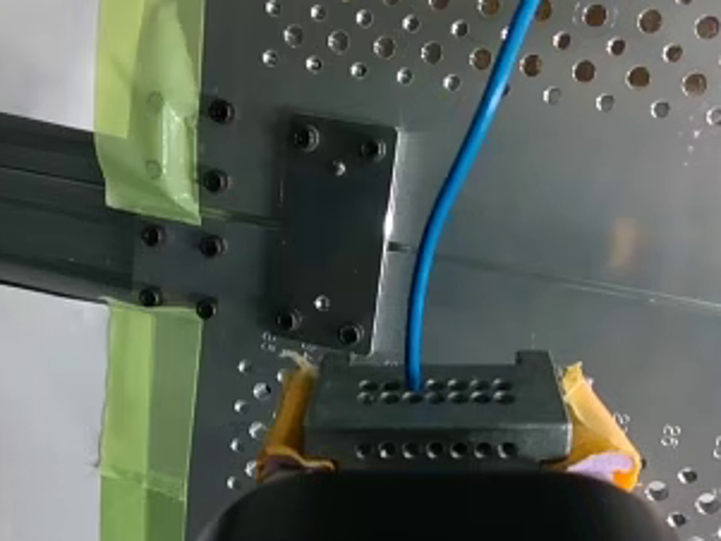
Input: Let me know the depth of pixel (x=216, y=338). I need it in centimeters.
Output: about 34.6 centimeters
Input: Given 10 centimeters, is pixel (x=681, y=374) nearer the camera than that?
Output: no
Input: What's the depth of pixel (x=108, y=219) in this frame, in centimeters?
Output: about 36.4 centimeters
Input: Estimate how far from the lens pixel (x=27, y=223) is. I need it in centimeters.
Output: about 38.5 centimeters
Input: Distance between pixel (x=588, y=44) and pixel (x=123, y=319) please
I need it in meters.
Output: about 0.247 meters
